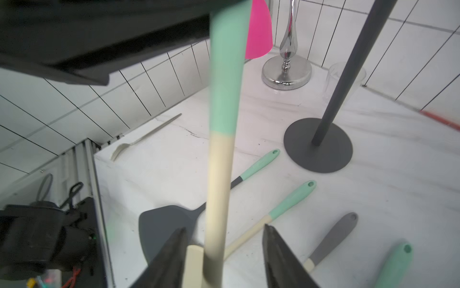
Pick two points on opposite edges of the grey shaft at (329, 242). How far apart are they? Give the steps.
Real size ≈ 11.1 cm
Endpoints: (312, 261), (356, 214)
Size in pixels = sqrt((356 - 312)^2 + (261 - 214)^2) = 64 px
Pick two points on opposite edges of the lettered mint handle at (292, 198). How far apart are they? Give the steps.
Real size ≈ 11.2 cm
Endpoints: (270, 216), (315, 181)
Size in pixels = sqrt((315 - 270)^2 + (216 - 181)^2) = 57 px
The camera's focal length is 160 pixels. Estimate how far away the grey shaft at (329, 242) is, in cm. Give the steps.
Depth = focal length * real size / size in pixels = 160 * 11.1 / 64 = 27.8 cm
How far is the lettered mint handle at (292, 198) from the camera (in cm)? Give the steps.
Depth = focal length * real size / size in pixels = 160 * 11.2 / 57 = 31.4 cm
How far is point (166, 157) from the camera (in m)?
0.421
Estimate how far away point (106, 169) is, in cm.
43.4
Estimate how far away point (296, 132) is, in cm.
38.9
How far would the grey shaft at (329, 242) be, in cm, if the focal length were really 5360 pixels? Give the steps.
Depth = focal length * real size / size in pixels = 5360 * 11.1 / 64 = 929.6 cm
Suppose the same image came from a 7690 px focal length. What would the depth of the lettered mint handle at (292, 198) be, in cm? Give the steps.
Depth = focal length * real size / size in pixels = 7690 * 11.2 / 57 = 1511.0 cm
